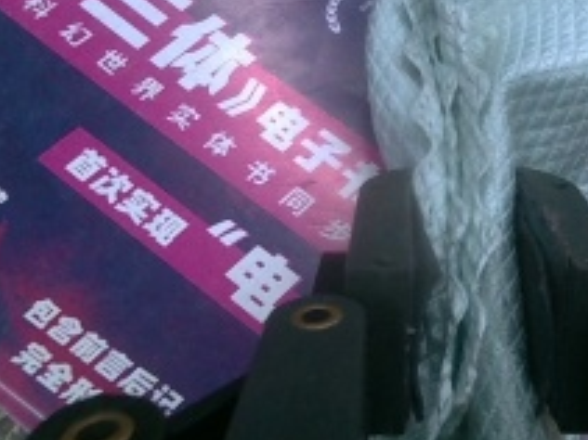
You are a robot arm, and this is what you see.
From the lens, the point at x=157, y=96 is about 128mm away.
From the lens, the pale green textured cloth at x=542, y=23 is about 90mm away.
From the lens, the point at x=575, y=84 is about 86mm away.
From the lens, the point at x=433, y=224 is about 84mm away.
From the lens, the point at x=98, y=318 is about 116mm away.
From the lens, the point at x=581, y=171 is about 93mm away.
